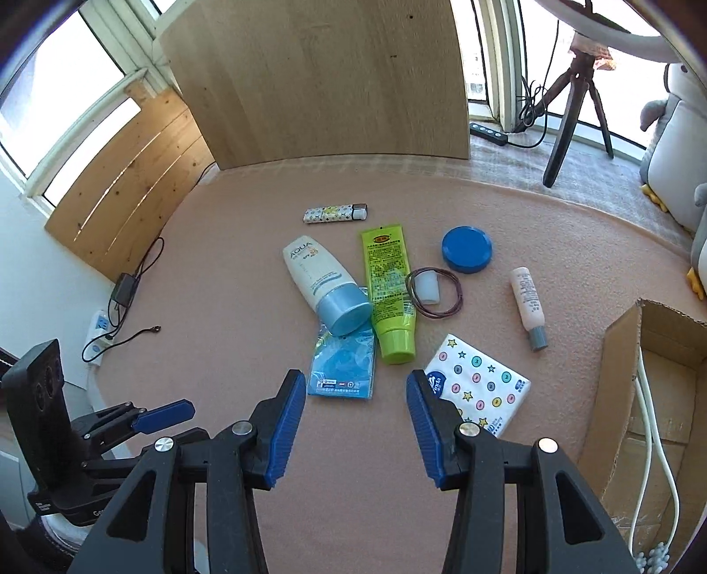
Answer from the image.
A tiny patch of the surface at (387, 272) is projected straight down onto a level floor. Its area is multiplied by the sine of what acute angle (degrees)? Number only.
86
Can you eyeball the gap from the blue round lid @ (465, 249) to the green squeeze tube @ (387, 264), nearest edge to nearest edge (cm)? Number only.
3
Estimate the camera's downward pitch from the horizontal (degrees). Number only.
55
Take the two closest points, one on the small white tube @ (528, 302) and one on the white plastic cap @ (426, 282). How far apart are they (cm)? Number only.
7
